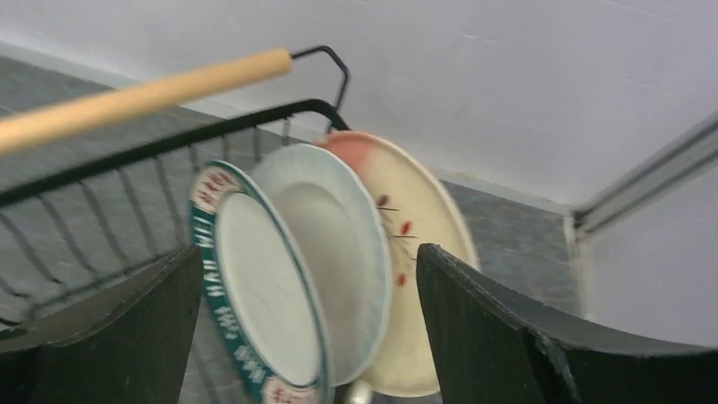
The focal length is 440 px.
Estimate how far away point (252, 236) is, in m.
0.31
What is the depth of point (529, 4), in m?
0.36
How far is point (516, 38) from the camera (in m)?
0.38
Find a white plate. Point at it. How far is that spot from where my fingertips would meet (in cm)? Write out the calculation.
Where the fingertips would meet: pixel (309, 252), depth ~ 15.0 cm
White plate: pixel (314, 191), depth ~ 32.9 cm
Ahead = object depth - fingertip depth = 32.9 - 15.0 = 17.9 cm
Right of the fingertips ~ 0.2 cm
Down from the fingertips ~ -2.6 cm
Straight-line distance = sqrt(ahead**2 + right**2 + down**2) = sqrt(17.9**2 + 0.2**2 + (-2.6)**2) = 18.1 cm
